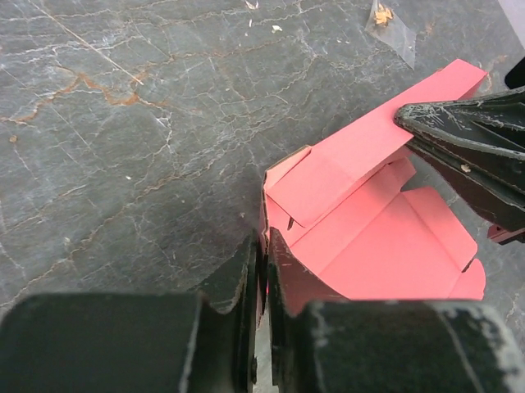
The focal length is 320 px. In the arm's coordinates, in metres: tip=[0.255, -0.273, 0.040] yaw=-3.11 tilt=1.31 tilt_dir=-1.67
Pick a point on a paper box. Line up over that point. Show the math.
Paper box: pixel (376, 241)
Going straight down, the gripper lands at: (262, 239)
Gap right in the picture: about 0.102 m
Gap up in the picture: about 0.018 m
Picture right, in the arm's axes = (cos(yaw), sin(yaw)) = (cos(-3.11), sin(-3.11)) = (-1.000, -0.032)
Picture up, in the arm's axes = (-sin(yaw), cos(yaw)) = (0.032, -1.000)
Move = gap right * picture right + gap up * picture up = 0.102 * (-1.000, -0.032) + 0.018 * (0.032, -1.000) = (-0.101, -0.021) m
New position = tip + move = (0.255, -0.273) + (-0.101, -0.021) = (0.154, -0.294) m
Distance to move = sqrt((-0.101)^2 + (-0.021)^2) = 0.103 m
Already lined up (within 0.02 m)? 0.103 >= 0.02, so no
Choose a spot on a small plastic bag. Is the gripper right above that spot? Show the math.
Small plastic bag: pixel (383, 26)
Going straight down, the gripper lands at: (262, 239)
Gap right in the picture: about 0.141 m
Gap up in the picture: about 0.240 m
Picture right, in the arm's axes = (cos(yaw), sin(yaw)) = (cos(-3.11), sin(-3.11)) = (-1.000, -0.032)
Picture up, in the arm's axes = (-sin(yaw), cos(yaw)) = (0.032, -1.000)
Move = gap right * picture right + gap up * picture up = 0.141 * (-1.000, -0.032) + 0.240 * (0.032, -1.000) = (-0.133, -0.245) m
New position = tip + move = (0.255, -0.273) + (-0.133, -0.245) = (0.122, -0.518) m
Distance to move = sqrt((-0.133)^2 + (-0.245)^2) = 0.279 m
Lined up (within 0.02 m)? 0.279 >= 0.02, so no
